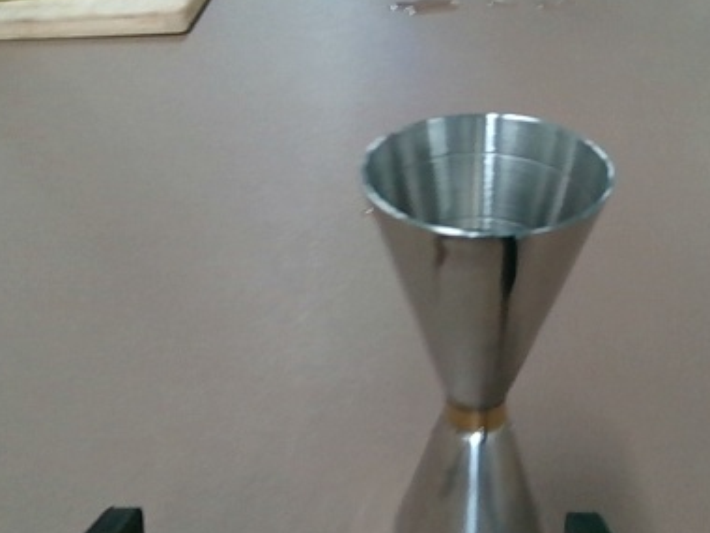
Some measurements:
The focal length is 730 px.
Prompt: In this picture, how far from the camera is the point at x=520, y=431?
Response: 23.0 cm.

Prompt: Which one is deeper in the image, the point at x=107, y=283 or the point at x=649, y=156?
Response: The point at x=649, y=156.

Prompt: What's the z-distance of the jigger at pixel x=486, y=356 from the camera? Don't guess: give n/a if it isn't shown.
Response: 14.6 cm.

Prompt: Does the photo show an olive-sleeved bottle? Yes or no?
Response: No.

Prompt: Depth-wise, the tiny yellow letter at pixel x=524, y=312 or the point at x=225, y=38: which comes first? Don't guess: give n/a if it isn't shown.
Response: n/a

